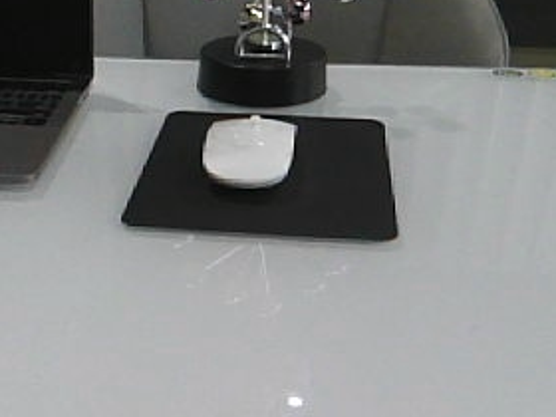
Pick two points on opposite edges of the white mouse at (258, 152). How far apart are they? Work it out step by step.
Physical size ≈ 5.6 cm
Endpoints: (205, 145), (290, 157)
Apparent size = √((290 − 205)² + (157 − 145)²) = 86 px
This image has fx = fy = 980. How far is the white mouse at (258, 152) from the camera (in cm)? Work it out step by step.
Depth = focal length × physical size / apparent size = 980 × 5.6 / 86 = 63.8 cm
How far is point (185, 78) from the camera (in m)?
0.835
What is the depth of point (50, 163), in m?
0.664
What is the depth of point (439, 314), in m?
0.495
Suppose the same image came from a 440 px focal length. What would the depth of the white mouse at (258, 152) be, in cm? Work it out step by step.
Depth = focal length × physical size / apparent size = 440 × 5.6 / 86 = 28.7 cm
